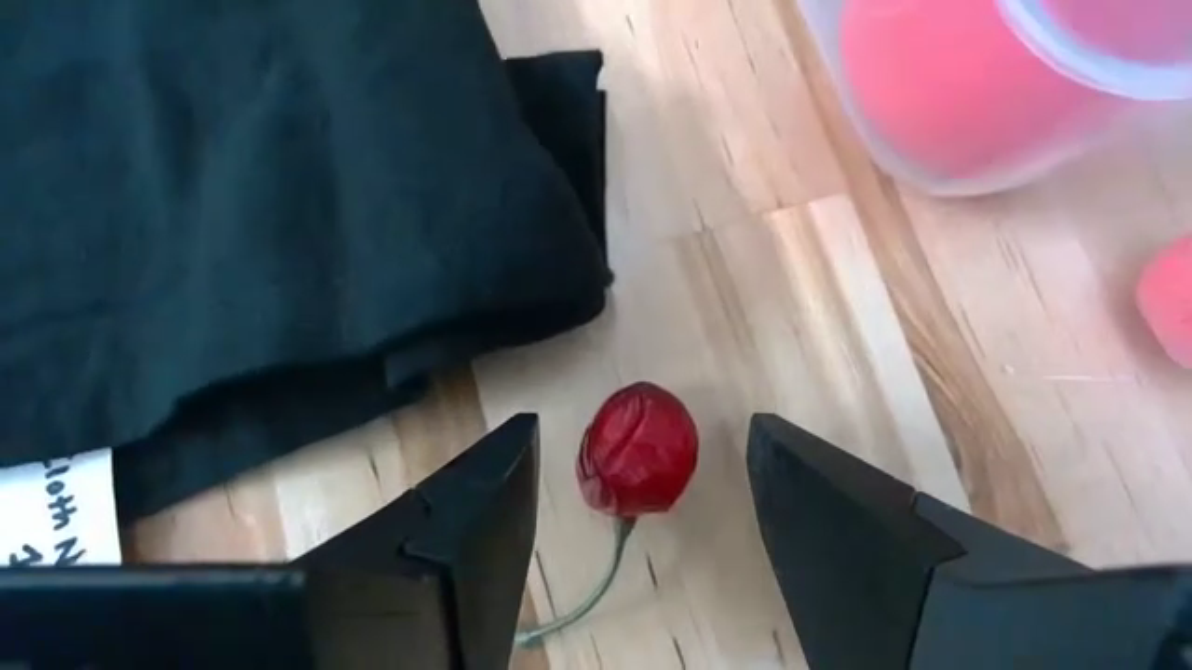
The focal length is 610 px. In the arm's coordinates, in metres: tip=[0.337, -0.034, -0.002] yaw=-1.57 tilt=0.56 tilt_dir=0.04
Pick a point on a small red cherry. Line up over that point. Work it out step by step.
Small red cherry: pixel (636, 449)
Where the gripper would land: (655, 445)
Offset right in the picture: about -0.004 m
Offset up in the picture: about -0.001 m
Picture right, in the arm's axes = (cos(yaw), sin(yaw)) = (cos(-1.57), sin(-1.57)) = (0.001, -1.000)
Picture up, in the arm's axes = (-sin(yaw), cos(yaw)) = (1.000, 0.001)
Move = offset right * picture right + offset up * picture up = -0.004 * (0.001, -1.000) + (-0.001) * (1.000, 0.001) = (-0.001, 0.004) m
New position = tip + move = (0.337, -0.034) + (-0.001, 0.004) = (0.336, -0.030) m
Length of the move = sqrt((-0.001)^2 + 0.004^2) = 0.004 m
Lined up already (within 0.02 m)? 0.004 < 0.02, so yes
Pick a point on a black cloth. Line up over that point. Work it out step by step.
Black cloth: pixel (244, 205)
Where the gripper would land: (655, 445)
Offset right in the picture: about -0.076 m
Offset up in the picture: about 0.043 m
Picture right, in the arm's axes = (cos(yaw), sin(yaw)) = (cos(-1.57), sin(-1.57)) = (0.001, -1.000)
Picture up, in the arm's axes = (-sin(yaw), cos(yaw)) = (1.000, 0.001)
Move = offset right * picture right + offset up * picture up = -0.076 * (0.001, -1.000) + 0.043 * (1.000, 0.001) = (0.043, 0.076) m
New position = tip + move = (0.337, -0.034) + (0.043, 0.076) = (0.380, 0.042) m
Length of the move = sqrt(0.043^2 + 0.076^2) = 0.087 m
Lined up already (within 0.02 m)? 0.087 >= 0.02, so no
